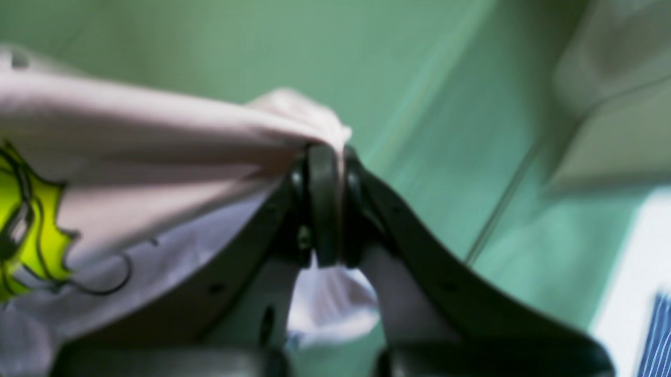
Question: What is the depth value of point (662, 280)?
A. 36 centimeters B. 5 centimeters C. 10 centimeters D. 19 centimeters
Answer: A

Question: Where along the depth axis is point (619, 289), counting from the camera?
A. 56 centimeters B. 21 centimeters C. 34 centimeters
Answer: C

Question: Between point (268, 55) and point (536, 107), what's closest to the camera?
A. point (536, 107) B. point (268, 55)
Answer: B

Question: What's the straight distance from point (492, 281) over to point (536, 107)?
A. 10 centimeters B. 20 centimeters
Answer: B

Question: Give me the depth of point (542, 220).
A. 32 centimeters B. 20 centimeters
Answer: A

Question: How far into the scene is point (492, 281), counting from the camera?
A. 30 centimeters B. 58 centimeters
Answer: A

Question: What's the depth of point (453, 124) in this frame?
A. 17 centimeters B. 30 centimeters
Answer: B

